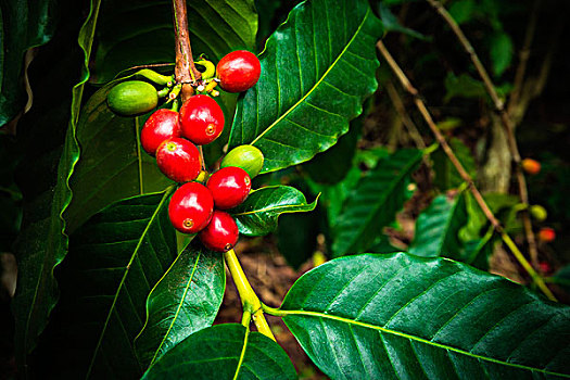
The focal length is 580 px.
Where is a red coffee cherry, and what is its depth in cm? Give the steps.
Position in the image: (191, 207)
Edge pixels: (184, 232), (199, 184)
Size in pixels = √((199 - 184)² + (232 - 184)²) = 50 px
Real size ≈ 1.5 cm
Depth = focal length × real size / size in pixels = 580 × 1.5 / 50 = 17.4 cm
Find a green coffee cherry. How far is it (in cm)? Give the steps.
Position in the image: (133, 98)
Edge pixels: (106, 101), (157, 96)
Size in pixels = √((157 - 106)² + (101 - 96)²) = 51 px
Real size ≈ 1.6 cm
Depth = focal length × real size / size in pixels = 580 × 1.6 / 51 = 18.2 cm
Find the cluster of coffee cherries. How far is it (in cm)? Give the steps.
Position in the image: (186, 153)
Edge pixels: (199, 62), (218, 251)
Size in pixels = √((218 - 199)² + (251 - 62)²) = 190 px
Real size ≈ 5.9 cm
Depth = focal length × real size / size in pixels = 580 × 5.9 / 190 = 18.0 cm
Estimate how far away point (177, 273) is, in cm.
18.4
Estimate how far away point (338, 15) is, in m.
0.237
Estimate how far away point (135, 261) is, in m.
0.200
